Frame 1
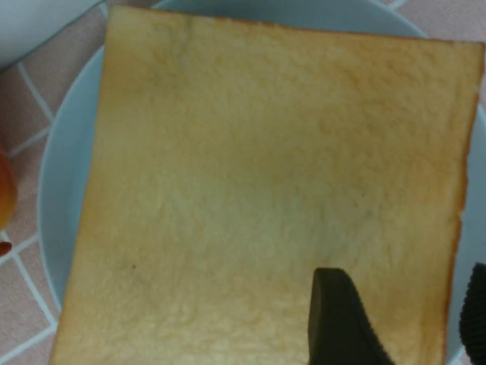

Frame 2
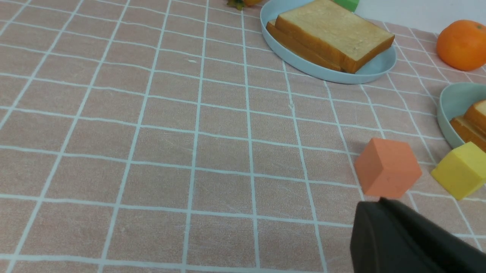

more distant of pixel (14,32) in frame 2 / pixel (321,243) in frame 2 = pixel (14,32) in frame 2
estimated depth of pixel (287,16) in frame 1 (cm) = 22.7
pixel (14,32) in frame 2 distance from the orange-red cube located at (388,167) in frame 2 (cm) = 38.5
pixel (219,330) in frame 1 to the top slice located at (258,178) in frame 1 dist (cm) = 5.6
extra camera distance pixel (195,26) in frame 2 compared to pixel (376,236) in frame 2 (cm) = 38.8
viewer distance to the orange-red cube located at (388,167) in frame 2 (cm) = 28.8
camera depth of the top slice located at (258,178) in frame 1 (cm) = 16.7
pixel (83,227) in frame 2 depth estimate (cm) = 22.7
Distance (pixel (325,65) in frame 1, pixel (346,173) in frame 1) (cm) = 4.0
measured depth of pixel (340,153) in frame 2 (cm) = 36.1
